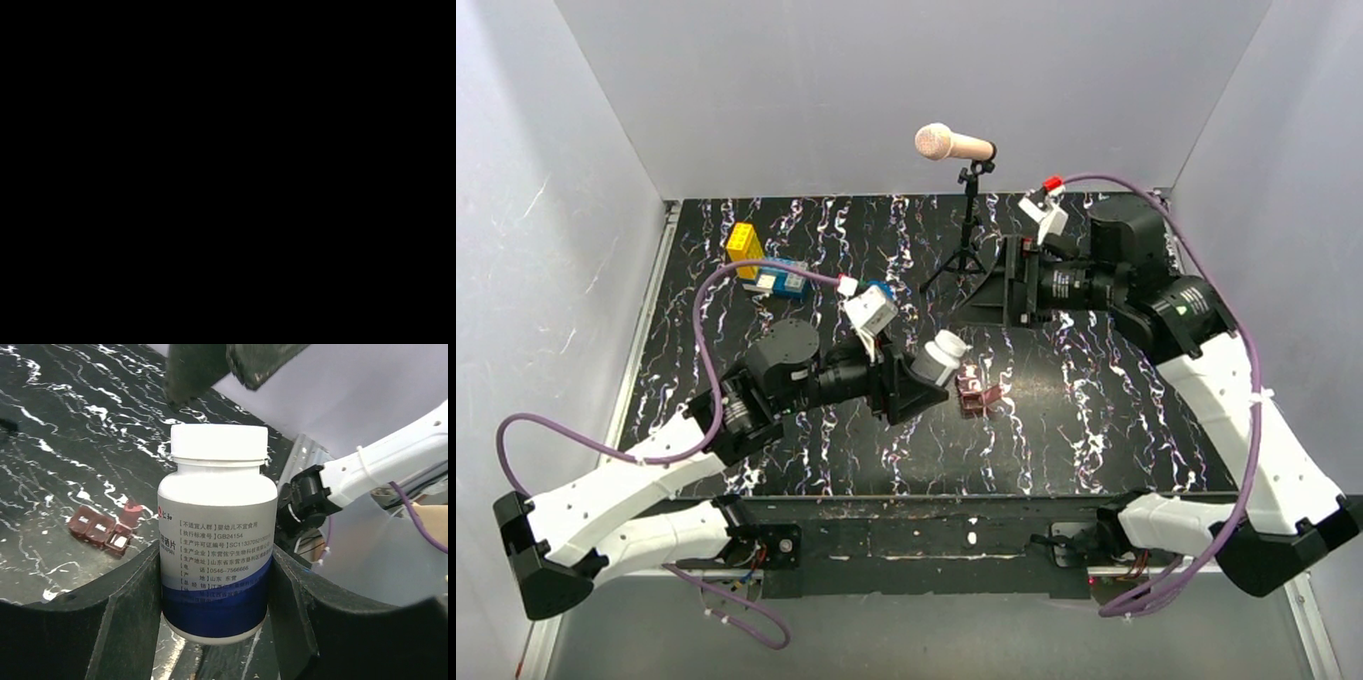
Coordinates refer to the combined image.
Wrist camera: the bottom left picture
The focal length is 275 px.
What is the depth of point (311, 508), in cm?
44.6
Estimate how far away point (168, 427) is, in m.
0.571
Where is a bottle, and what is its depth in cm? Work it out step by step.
Location: (214, 534)
Edges: (217, 425), (217, 644)
Span in the image = 644 - 425 = 219 px
Physical span ≈ 8.5 cm
Depth = focal length × physical span / span in the image = 275 × 8.5 / 219 = 10.7 cm
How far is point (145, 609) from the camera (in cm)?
10.2
